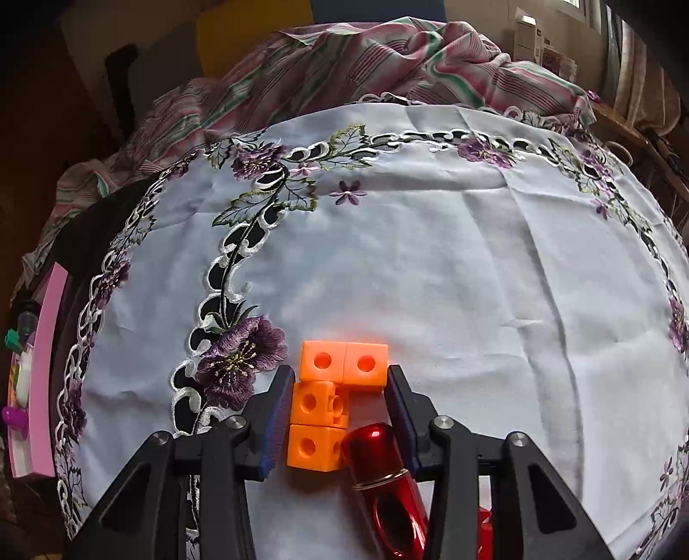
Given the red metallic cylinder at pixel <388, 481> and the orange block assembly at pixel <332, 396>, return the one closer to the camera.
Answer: the red metallic cylinder
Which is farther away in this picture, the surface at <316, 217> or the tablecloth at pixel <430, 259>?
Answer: the surface at <316, 217>
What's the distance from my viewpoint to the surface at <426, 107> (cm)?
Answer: about 25.1 centimetres
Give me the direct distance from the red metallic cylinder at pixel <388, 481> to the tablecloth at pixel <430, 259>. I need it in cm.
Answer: about 12.7 centimetres
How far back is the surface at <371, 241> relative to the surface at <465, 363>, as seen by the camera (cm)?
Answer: about 4.7 centimetres
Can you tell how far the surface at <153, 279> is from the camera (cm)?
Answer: about 18.7 centimetres
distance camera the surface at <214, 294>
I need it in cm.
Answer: about 17.1 centimetres
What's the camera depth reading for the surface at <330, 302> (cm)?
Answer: about 15.4 centimetres
